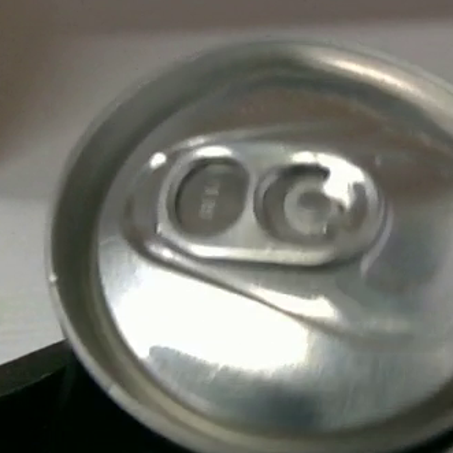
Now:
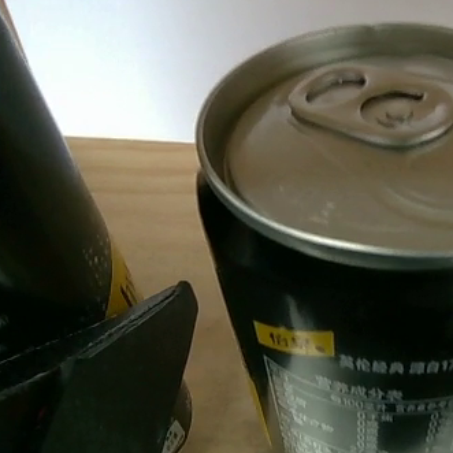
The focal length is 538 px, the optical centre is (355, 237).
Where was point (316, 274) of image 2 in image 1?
moved
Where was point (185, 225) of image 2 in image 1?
out of view
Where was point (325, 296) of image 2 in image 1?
moved
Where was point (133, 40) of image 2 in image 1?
out of view
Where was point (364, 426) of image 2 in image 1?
out of view
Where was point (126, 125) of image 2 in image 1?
out of view
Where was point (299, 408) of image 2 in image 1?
out of view
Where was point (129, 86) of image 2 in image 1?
out of view
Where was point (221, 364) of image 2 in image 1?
out of view
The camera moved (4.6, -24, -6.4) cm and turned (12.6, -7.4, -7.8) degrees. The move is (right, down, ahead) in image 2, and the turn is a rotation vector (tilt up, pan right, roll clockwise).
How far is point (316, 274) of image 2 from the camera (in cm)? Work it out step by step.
In image 1: it moved, so can't triangulate
Depth by eye ≈ 6.7 cm
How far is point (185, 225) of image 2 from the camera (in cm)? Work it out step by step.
In image 1: out of view, so can't triangulate
Depth by eye ≈ 24.0 cm
